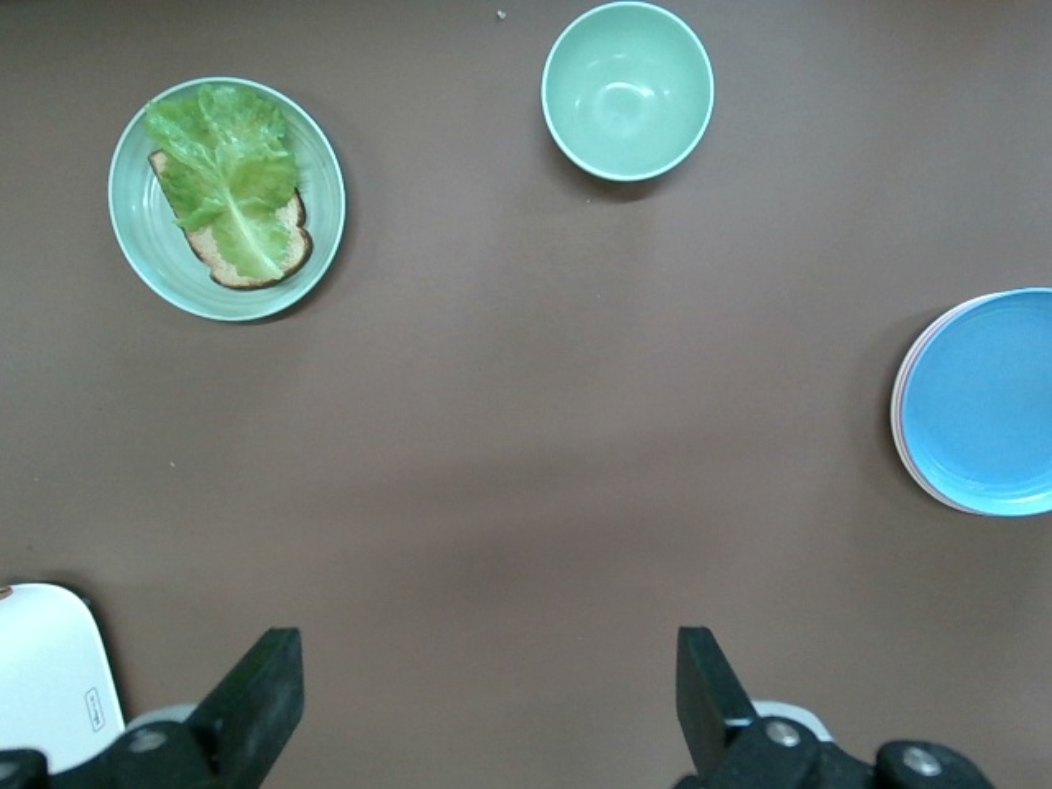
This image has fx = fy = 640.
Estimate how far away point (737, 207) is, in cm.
55.4
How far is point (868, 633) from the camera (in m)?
0.599
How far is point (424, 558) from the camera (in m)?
0.592
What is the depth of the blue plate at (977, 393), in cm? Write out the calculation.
Actual size ~ 18.4 cm
Opposite edges: (976, 303), (976, 512)
Apparent size = 512 - 303 = 209 px
Depth = focal length * actual size / apparent size = 640 * 18.4 / 209 = 56.3 cm
